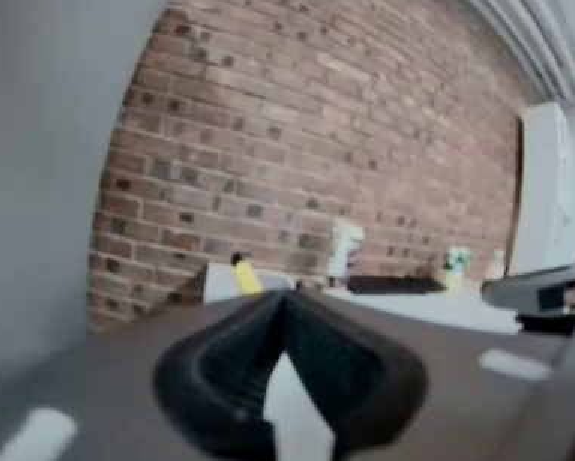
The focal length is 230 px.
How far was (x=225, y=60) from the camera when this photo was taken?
502 mm

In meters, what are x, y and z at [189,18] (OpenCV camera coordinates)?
(-0.285, -0.595, 0.436)

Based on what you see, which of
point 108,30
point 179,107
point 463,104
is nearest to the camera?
point 108,30

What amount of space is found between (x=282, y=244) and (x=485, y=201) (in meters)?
1.155

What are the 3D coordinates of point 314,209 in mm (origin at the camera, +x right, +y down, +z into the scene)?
(82, -62, 683)

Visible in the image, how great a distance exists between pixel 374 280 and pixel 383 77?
0.717m

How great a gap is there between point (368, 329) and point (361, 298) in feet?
1.910

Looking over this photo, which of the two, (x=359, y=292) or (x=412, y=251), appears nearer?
(x=359, y=292)

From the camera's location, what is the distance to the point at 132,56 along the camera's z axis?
351 millimetres

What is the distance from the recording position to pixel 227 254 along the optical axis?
628mm

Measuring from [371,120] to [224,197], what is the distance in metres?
0.549

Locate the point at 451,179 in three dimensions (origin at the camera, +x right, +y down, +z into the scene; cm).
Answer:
(73.5, -19.6, 87.5)

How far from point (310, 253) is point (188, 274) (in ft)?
1.180

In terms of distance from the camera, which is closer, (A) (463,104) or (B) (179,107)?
(B) (179,107)

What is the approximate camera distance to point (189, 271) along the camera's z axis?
0.605 meters

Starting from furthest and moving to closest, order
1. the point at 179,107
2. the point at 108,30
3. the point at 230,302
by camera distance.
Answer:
1. the point at 179,107
2. the point at 108,30
3. the point at 230,302

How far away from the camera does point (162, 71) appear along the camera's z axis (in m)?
0.458

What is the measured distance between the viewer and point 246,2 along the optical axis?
0.467m

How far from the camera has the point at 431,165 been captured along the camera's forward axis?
2.683 feet

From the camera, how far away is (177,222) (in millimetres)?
567

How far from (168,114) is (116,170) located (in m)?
0.203

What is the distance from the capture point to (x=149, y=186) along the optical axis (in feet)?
1.715
